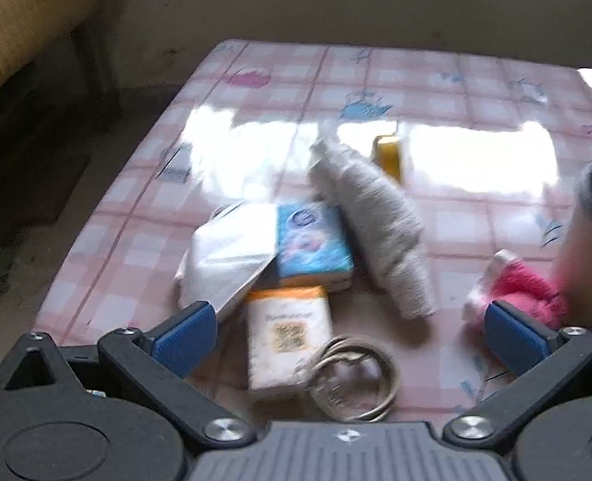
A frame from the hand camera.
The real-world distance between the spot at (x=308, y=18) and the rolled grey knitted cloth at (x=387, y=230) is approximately 98.4cm.
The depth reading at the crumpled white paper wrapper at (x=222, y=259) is 27.6cm.
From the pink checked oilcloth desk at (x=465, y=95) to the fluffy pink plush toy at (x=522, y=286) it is 30.7cm.
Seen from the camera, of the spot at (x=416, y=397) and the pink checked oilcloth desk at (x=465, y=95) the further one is the pink checked oilcloth desk at (x=465, y=95).
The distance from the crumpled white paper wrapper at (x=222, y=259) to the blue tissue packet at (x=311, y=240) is 7.0cm.
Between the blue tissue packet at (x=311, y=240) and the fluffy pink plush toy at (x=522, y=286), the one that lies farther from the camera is the blue tissue packet.
